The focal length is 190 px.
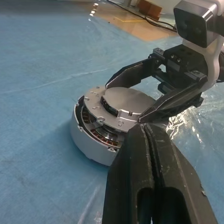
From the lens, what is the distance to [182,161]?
2.72 inches

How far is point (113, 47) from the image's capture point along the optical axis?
45.8cm

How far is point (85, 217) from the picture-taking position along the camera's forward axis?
142mm

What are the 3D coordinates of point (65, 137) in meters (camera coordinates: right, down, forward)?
(-0.048, 0.027, 0.199)

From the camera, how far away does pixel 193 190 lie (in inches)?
2.31

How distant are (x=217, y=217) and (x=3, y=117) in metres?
0.240

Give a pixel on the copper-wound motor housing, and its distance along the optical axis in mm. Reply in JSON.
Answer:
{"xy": [94, 135], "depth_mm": 172}

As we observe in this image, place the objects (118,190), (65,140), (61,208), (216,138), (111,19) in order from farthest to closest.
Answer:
1. (111,19)
2. (216,138)
3. (65,140)
4. (61,208)
5. (118,190)

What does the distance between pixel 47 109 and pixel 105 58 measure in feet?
0.687

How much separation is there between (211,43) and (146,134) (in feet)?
0.521

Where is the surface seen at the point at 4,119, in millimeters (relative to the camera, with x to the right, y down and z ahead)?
(-110, 8, 198)

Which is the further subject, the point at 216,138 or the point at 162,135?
the point at 216,138

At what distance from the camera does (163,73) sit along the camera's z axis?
0.784 ft

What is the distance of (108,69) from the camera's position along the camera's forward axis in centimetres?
35.5

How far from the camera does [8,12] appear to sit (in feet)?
1.499

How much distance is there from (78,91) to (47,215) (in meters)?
0.170

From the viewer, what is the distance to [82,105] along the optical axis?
0.196 metres

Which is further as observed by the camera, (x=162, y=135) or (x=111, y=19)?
(x=111, y=19)
